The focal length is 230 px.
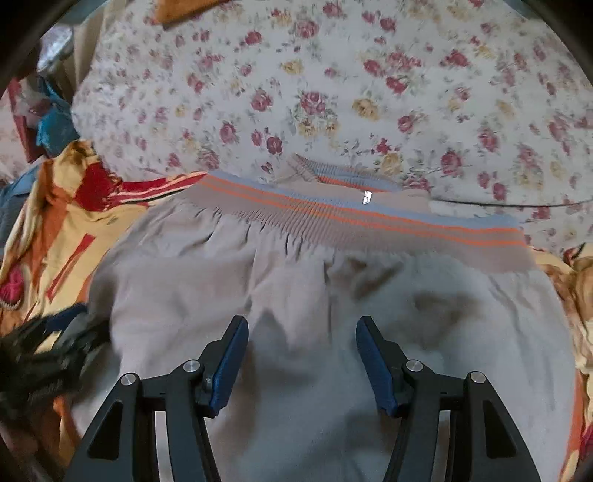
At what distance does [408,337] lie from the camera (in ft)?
0.38

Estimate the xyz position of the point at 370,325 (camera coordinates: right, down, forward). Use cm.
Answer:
(3.5, 3.1, 10.5)

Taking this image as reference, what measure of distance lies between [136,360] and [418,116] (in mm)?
318

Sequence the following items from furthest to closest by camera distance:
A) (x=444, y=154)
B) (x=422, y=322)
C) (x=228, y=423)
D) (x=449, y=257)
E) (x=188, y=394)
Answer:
(x=444, y=154) → (x=449, y=257) → (x=422, y=322) → (x=228, y=423) → (x=188, y=394)

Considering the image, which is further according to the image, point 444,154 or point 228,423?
point 444,154

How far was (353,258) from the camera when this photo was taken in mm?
152

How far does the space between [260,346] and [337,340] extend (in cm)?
4.3

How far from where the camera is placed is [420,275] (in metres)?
0.14

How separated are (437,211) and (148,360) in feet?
0.95

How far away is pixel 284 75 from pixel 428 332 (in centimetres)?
28.5

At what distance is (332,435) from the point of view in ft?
0.28

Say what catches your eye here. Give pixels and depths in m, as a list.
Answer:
- ribbed waistband [351,218]: 0.175 m

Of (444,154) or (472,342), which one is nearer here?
(472,342)

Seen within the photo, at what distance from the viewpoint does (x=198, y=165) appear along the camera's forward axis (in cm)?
28.2

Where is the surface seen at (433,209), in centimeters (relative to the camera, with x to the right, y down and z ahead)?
(14.6, -5.8, 21.2)

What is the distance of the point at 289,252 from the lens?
159 millimetres

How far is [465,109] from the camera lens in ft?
0.50

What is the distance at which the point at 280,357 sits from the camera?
117 millimetres
